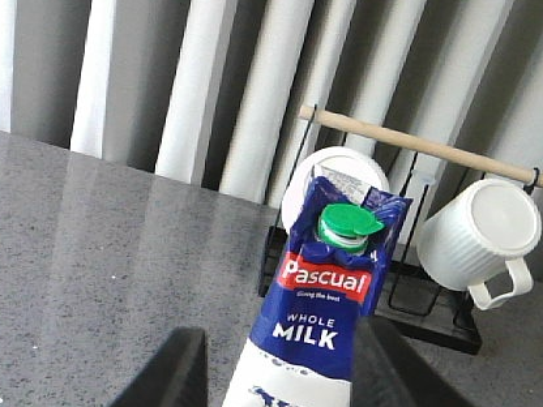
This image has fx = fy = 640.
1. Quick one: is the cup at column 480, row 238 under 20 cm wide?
yes
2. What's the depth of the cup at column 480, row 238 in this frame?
The distance between the lens and the cup at column 480, row 238 is 55.6 cm.
